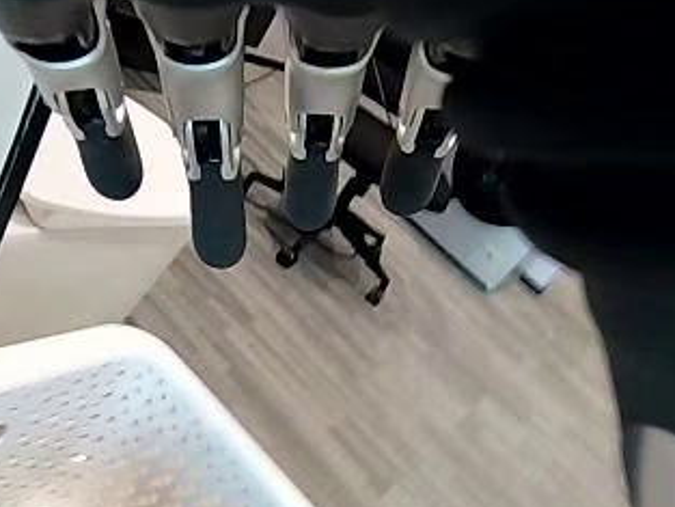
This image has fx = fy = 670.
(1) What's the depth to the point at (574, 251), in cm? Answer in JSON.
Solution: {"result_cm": 6.1}
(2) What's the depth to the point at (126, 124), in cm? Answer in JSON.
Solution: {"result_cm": 15.4}
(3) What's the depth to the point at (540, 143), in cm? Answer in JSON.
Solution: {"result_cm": 5.9}
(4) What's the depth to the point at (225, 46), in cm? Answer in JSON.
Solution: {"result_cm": 13.4}
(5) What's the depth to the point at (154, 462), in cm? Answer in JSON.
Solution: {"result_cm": 35.5}
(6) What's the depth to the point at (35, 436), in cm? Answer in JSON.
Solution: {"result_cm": 31.7}
